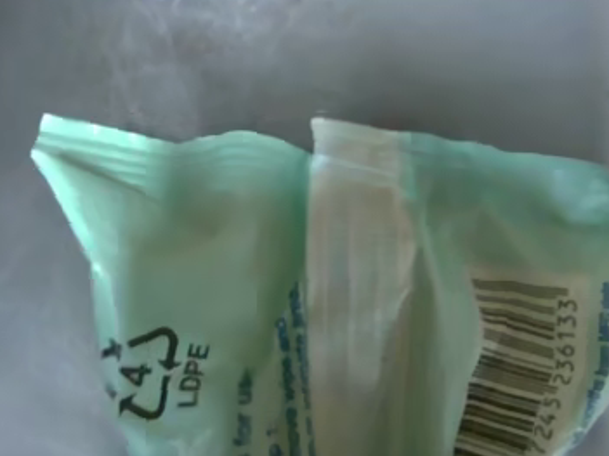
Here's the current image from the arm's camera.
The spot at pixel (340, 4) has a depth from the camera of 0.09 m.
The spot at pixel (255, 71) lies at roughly 0.09 m from the camera.
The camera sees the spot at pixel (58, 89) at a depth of 0.09 m.
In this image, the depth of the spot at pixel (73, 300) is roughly 0.10 m.
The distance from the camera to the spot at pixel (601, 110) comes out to 0.09 m.
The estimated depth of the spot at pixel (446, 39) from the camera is 0.09 m.
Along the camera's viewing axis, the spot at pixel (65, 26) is 0.09 m out.
